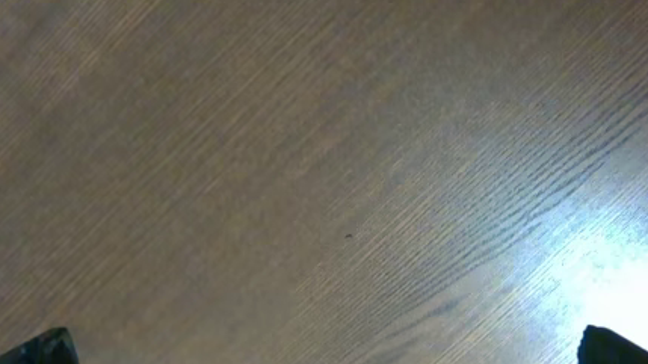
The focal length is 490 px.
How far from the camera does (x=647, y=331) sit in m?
0.337

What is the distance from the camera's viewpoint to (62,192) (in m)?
0.311

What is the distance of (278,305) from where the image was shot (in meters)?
0.323

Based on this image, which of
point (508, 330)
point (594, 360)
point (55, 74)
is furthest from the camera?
point (508, 330)

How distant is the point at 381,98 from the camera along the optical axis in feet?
1.036

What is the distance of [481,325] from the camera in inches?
13.02

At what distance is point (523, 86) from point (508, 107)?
17 mm

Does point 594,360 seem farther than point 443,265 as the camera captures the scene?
No

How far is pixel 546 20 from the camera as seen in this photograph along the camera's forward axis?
0.317 meters

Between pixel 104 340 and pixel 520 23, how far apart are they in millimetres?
341

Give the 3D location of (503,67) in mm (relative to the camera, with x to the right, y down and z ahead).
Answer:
(116, -74, 318)

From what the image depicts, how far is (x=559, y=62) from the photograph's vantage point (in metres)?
0.319

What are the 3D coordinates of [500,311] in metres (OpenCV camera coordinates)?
(0.118, 0.087, 0.331)

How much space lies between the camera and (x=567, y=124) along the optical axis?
32.3 centimetres

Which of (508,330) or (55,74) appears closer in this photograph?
(55,74)

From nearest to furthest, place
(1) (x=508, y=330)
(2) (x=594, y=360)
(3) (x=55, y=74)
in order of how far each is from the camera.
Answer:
(2) (x=594, y=360) < (3) (x=55, y=74) < (1) (x=508, y=330)

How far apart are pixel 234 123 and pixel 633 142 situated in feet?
0.863

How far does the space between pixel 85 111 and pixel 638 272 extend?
1.250 feet

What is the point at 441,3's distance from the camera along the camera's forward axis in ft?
1.028

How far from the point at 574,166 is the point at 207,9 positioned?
0.852ft

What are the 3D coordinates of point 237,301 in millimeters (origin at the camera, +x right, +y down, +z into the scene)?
(-56, 78, 322)

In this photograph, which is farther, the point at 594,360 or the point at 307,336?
the point at 307,336

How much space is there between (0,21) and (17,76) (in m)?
0.035
